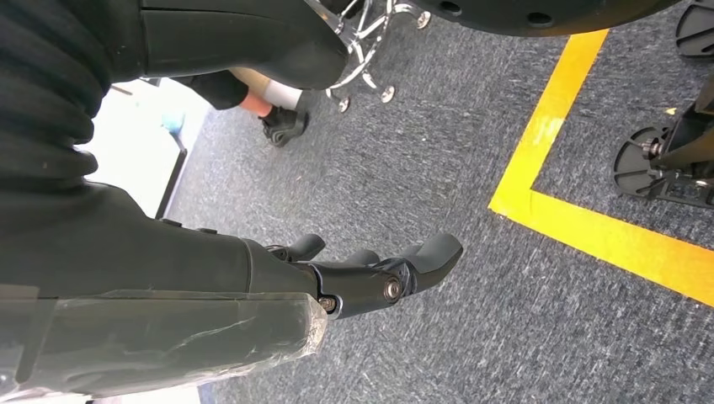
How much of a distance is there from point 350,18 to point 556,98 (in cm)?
87.1

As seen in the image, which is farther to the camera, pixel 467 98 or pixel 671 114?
pixel 467 98

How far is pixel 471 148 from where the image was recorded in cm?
84.3

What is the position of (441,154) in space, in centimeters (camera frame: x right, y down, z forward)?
(21.7, -13.1, 91.5)

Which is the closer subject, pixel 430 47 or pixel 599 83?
pixel 599 83

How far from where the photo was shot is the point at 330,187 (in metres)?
1.290

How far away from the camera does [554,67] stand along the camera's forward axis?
731 mm

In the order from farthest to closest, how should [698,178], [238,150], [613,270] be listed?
[238,150] → [613,270] → [698,178]

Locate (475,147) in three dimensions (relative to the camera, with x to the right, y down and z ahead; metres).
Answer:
(0.277, -0.136, 0.838)

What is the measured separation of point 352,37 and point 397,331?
3.176ft

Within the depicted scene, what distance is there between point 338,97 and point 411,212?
25.97 inches

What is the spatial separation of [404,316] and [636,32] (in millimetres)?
719

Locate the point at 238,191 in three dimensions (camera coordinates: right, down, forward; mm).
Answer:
(-661, -85, 2049)

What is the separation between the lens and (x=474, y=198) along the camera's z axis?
2.628 feet

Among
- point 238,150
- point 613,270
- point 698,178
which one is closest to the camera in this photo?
point 698,178

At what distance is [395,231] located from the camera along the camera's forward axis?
0.973 m

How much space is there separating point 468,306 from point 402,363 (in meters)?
0.216

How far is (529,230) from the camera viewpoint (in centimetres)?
68.4

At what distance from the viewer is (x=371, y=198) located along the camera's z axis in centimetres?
109.1

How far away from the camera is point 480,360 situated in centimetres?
68.8

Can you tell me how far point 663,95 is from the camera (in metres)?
0.570

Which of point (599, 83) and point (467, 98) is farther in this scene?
point (467, 98)

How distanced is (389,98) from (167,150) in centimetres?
321.6
